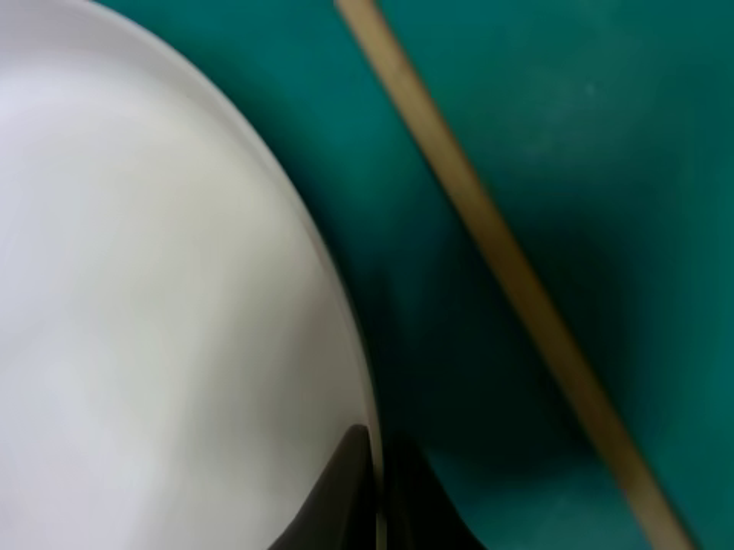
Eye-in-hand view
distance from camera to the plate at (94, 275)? I'd say 12.9 cm.
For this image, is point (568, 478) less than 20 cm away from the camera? Yes
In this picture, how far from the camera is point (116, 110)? It's 12.1 cm away.
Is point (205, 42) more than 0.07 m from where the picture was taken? Yes
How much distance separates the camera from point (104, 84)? I'd estimate 12.1 cm.
